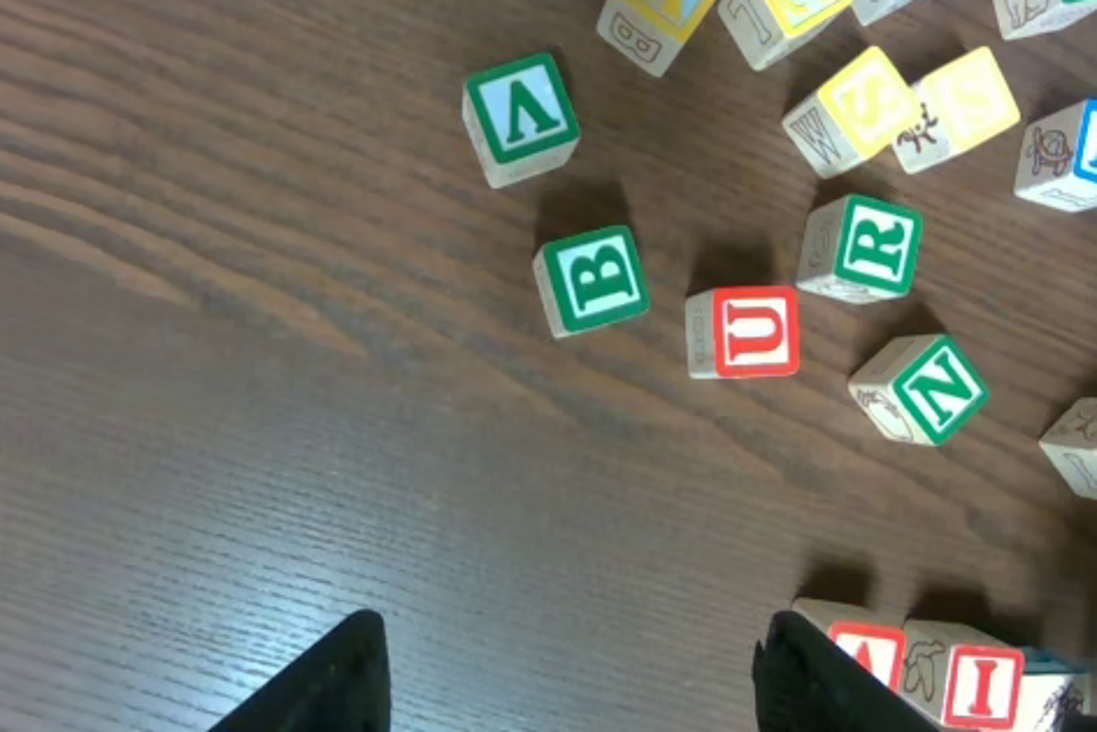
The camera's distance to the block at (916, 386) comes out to 26.4 centimetres.
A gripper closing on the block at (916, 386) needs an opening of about 4.0 centimetres.
